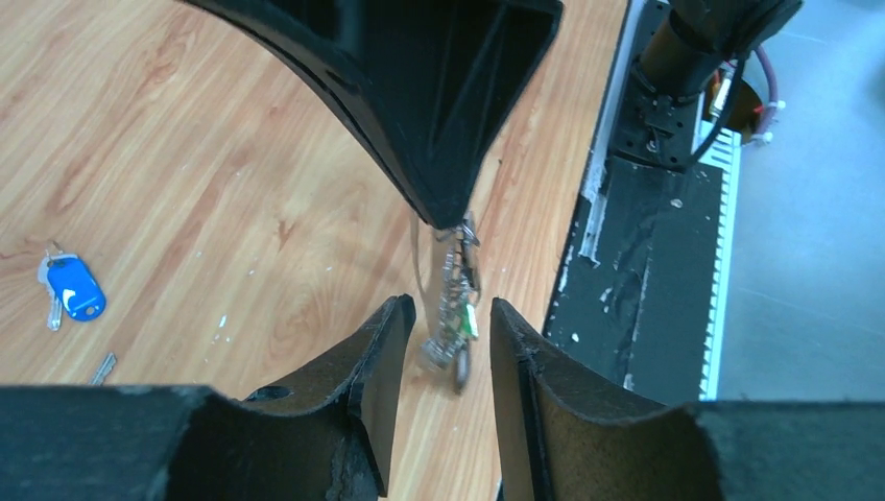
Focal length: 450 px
If we cropped this photo down to only its right half, would the silver key @ 53,320 still be in it?

No

If the photo were rotated 360 degrees, which side would the silver key @ 53,320 end up on, left or right?

Left

Would the test x > width / 2 evaluate to true for the blue-tagged key @ 78,292?

No

